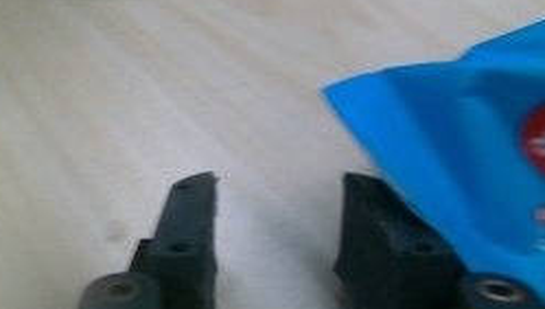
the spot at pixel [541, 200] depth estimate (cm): 7.6
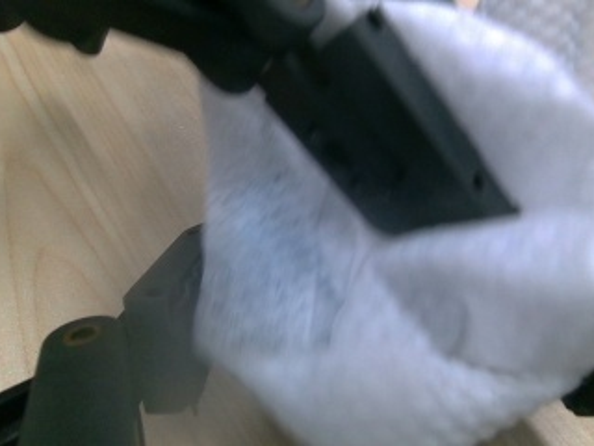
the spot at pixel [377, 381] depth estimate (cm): 5.9
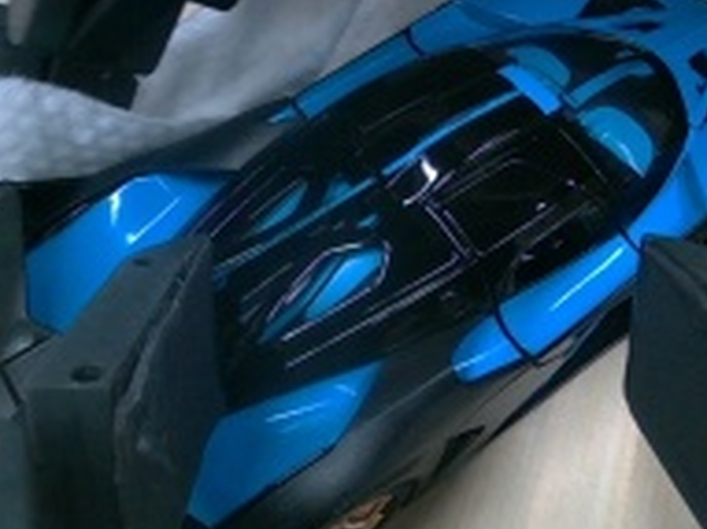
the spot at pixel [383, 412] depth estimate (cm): 10.4
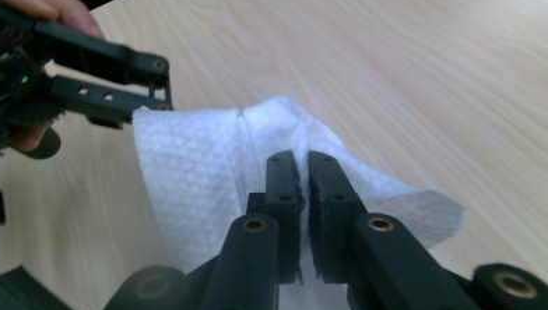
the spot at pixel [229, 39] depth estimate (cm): 30.0
